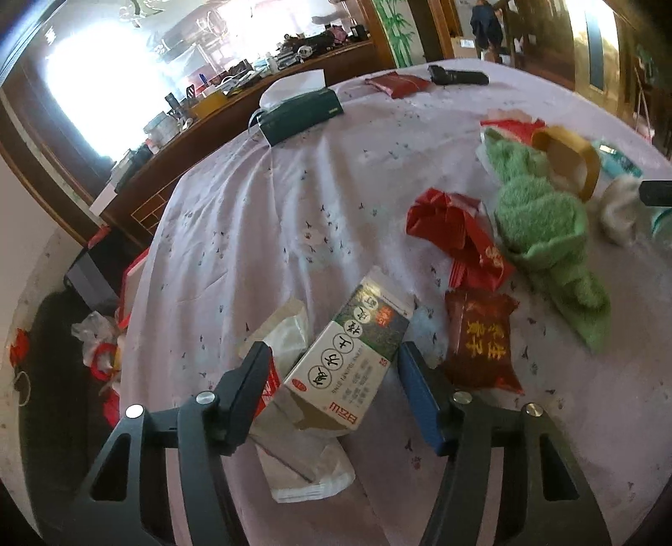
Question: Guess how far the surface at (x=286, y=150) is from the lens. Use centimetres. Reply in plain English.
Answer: Looking through the camera, the surface at (x=286, y=150) is about 37.7 centimetres away.

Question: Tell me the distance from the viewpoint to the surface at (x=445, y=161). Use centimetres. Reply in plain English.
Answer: The surface at (x=445, y=161) appears at a camera distance of 23.7 centimetres.

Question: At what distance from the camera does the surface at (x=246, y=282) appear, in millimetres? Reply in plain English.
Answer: The surface at (x=246, y=282) appears at a camera distance of 227 millimetres.

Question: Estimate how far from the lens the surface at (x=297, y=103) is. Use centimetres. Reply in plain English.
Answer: Along the camera's viewing axis, the surface at (x=297, y=103) is 37.0 centimetres out.

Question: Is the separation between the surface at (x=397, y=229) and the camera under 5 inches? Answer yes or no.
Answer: No.

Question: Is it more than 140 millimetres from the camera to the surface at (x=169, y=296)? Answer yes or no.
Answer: Yes.

